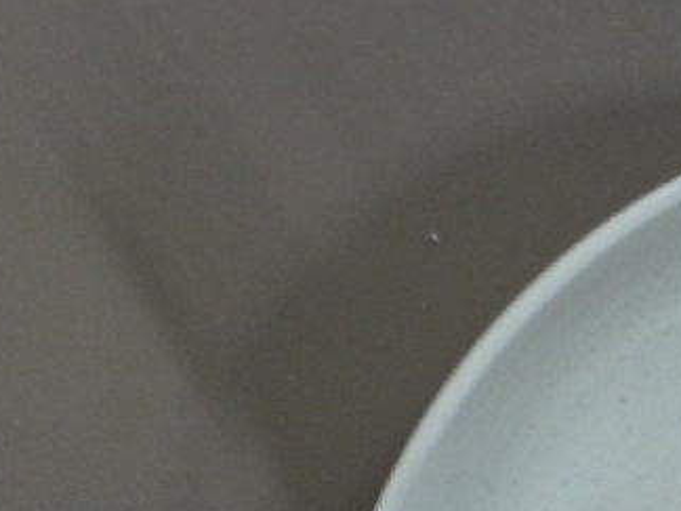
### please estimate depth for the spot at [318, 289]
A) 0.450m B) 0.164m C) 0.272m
B) 0.164m

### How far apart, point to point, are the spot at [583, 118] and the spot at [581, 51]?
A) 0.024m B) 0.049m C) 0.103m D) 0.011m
D) 0.011m

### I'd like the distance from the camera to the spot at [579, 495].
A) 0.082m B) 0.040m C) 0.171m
C) 0.171m

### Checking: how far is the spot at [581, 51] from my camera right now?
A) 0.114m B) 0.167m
B) 0.167m

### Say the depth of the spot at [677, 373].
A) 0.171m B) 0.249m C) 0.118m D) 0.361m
A) 0.171m

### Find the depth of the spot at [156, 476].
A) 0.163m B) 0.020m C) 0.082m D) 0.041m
A) 0.163m

